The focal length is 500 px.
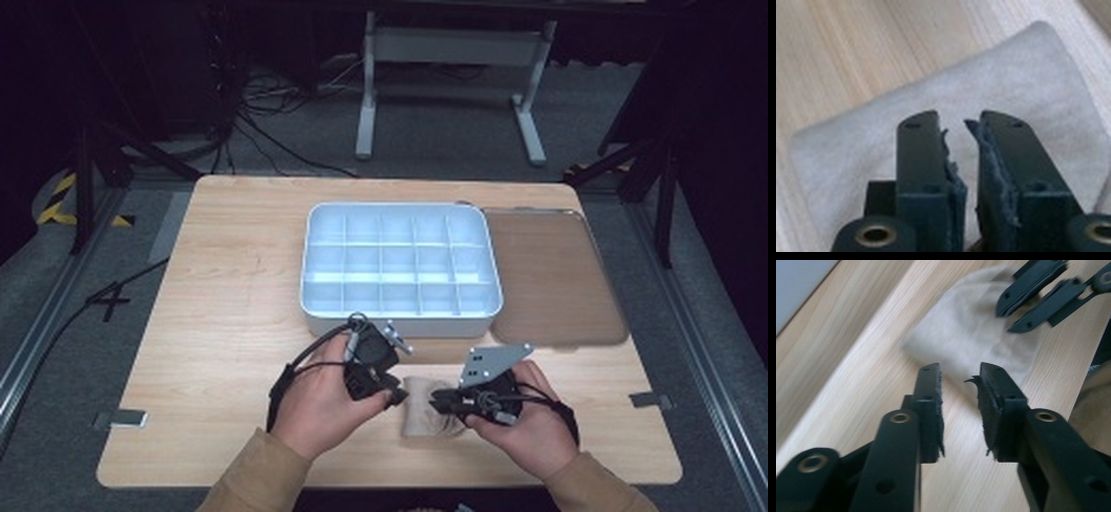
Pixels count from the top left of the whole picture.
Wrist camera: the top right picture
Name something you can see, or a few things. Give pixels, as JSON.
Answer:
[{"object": "cloth", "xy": [1028, 88]}]

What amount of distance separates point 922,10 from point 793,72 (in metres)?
0.054

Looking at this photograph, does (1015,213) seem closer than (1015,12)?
Yes

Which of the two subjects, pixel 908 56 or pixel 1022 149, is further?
pixel 908 56

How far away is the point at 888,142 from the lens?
161 mm

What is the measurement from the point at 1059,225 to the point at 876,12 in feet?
0.473

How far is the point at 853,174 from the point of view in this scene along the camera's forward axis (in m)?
0.156

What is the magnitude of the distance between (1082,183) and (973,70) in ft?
0.174

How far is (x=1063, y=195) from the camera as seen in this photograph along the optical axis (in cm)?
6.3

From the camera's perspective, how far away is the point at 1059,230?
64 mm

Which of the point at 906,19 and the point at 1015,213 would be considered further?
the point at 906,19

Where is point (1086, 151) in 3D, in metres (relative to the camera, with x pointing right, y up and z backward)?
(0.042, -0.007, -0.151)

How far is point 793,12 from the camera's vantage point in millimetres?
191

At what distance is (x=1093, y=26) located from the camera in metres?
0.187

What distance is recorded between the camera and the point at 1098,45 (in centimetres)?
18.3

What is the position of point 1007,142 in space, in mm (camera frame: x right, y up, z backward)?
(10, -2, -76)

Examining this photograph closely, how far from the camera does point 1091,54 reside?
182 millimetres
